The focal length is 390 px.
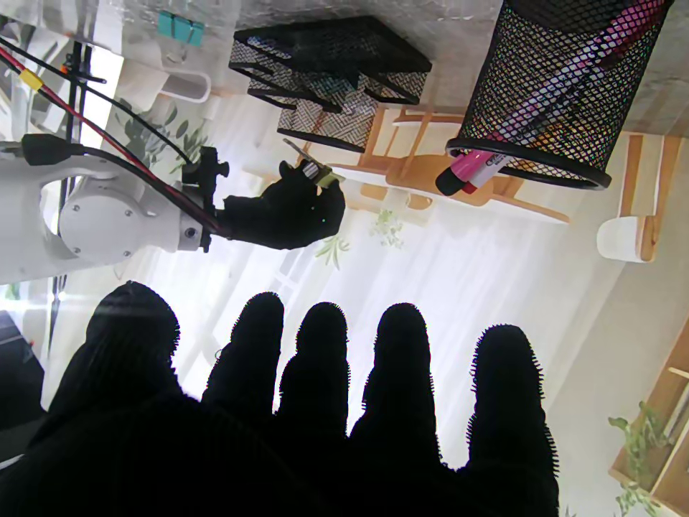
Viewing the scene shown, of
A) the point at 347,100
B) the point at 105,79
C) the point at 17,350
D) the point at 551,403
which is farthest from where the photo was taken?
the point at 17,350

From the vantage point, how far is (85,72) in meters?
1.018

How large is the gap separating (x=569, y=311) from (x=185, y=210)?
426 millimetres

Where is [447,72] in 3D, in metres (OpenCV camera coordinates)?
(0.103, -0.188, 0.410)

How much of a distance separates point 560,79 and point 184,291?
894mm

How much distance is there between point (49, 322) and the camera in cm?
126.7

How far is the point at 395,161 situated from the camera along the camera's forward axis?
63.9 centimetres

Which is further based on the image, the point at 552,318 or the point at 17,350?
the point at 17,350

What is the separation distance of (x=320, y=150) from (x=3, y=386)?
123.61 inches

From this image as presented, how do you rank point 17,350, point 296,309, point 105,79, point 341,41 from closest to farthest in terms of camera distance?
point 341,41 → point 296,309 → point 105,79 → point 17,350

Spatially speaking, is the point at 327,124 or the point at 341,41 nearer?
the point at 341,41

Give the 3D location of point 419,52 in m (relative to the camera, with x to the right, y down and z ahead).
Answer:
(0.068, -0.191, 0.373)

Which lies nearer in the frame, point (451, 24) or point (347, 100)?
point (451, 24)

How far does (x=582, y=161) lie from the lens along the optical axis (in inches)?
8.22

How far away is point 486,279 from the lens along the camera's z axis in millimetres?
505

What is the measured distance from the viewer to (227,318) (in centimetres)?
82.9

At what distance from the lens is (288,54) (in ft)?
1.361

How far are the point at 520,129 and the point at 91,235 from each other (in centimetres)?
36.8

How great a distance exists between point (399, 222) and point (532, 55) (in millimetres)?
382

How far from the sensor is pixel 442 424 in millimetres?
496

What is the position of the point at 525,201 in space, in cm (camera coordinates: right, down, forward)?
(22.0, -7.0, 50.4)

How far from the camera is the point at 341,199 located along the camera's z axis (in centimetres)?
46.9

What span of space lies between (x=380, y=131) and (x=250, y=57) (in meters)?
0.294
